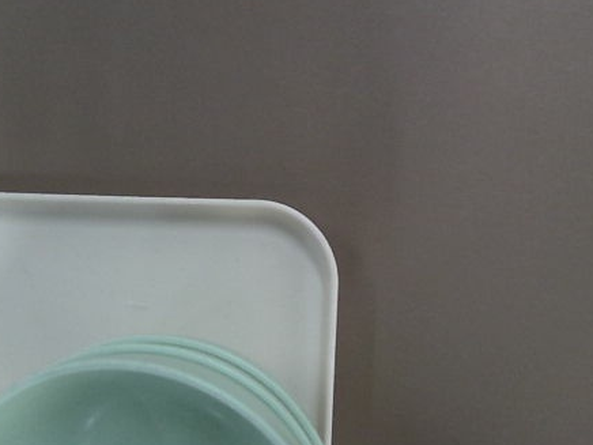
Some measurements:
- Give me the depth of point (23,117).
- 28.5 cm.
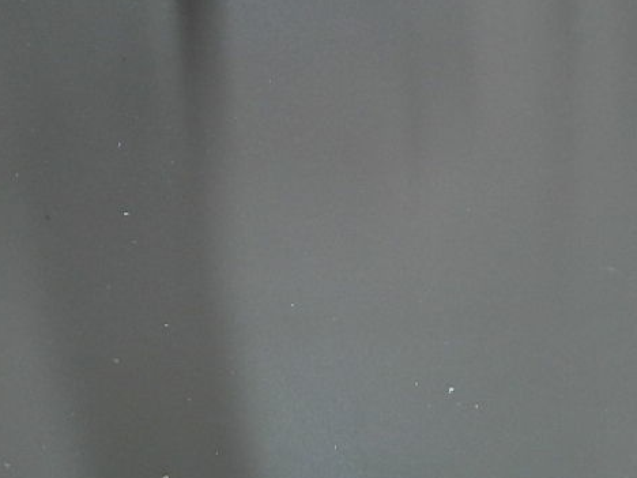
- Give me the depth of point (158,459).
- 35.3 cm.
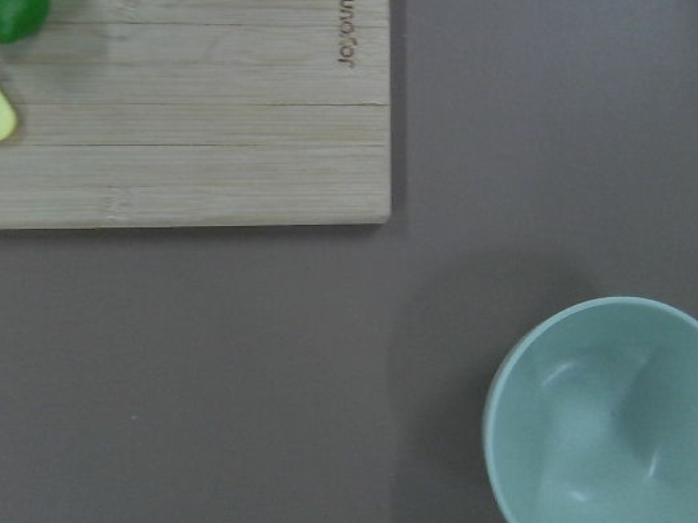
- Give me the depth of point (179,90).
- 33.2 cm.
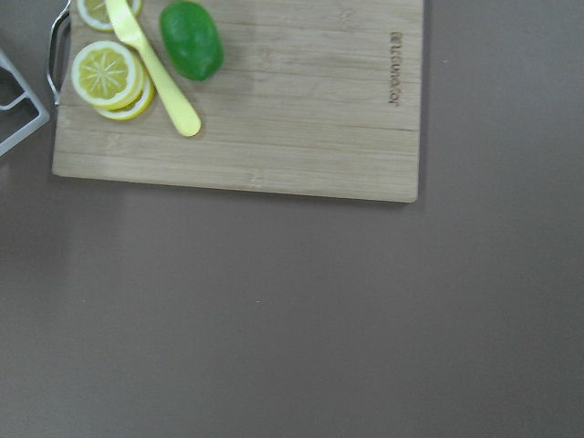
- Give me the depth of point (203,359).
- 38.6 cm.
